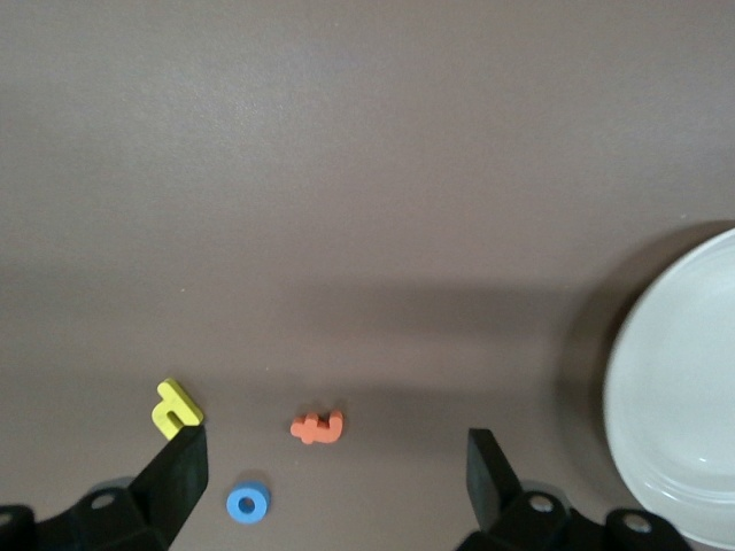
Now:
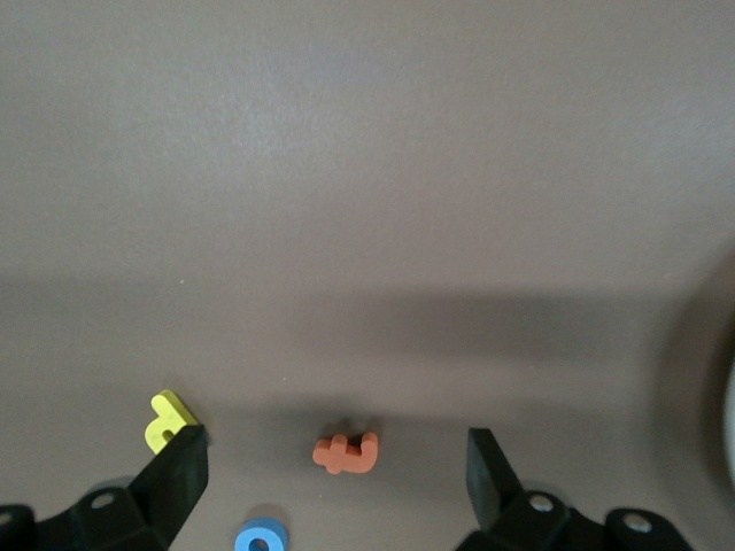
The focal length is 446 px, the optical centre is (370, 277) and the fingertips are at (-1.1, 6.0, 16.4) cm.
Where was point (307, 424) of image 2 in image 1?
[286, 403]
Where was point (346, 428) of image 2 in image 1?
[317, 407]
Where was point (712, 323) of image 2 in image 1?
[608, 310]
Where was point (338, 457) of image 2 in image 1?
[310, 430]
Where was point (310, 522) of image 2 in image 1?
[288, 483]
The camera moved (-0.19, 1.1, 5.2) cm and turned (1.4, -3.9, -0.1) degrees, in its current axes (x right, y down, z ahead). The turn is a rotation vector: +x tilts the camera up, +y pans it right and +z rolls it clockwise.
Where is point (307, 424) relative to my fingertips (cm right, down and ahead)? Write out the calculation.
Same point in image 1: (286, 403)
Lens distortion: small, but the shift is too small to rely on once the turn is undone
Depth by eye ≈ 21.9 cm
Right of the camera = (x - centre x) * depth / focal length = (307 - 370) * 21.9 / 446 = -3.1 cm
Down from the camera = (y - centre y) * depth / focal length = (424 - 277) * 21.9 / 446 = 7.2 cm
Offset = (right, down, depth) - fingertips = (-3.1, 7.2, 21.9) - (-1.1, 6.0, 16.4) = (-2.0, 1.2, 5.5) cm
Between the fingers? no
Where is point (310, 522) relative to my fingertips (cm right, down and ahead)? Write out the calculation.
Same point in image 1: (288, 483)
Lens distortion: small
Corrected for the turn = (288, 483) rotated by (-1.4, 3.9, 0.1) degrees = (318, 494)
Disparity in y = 494 - 522 = -28 px
Pixels from centre = 494 - 277 = 217 px
Depth = (focal length * move down - pixels from centre * move ahead) / disparity = (446 * 1.1 - 217 * 5.2) / (-28) = (490.6 - 1128.4) / (-28) = -637.8 / (-28) = 22.8 cm
Right of the camera ≈ -3.1 cm
Down from the camera ≈ 12.7 cm
Offset = (right, down, depth) - fingertips = (-3.1, 12.7, 22.8) - (-1.1, 6.0, 16.4) = (-2.0, 6.7, 6.4) cm
Between the fingers? no
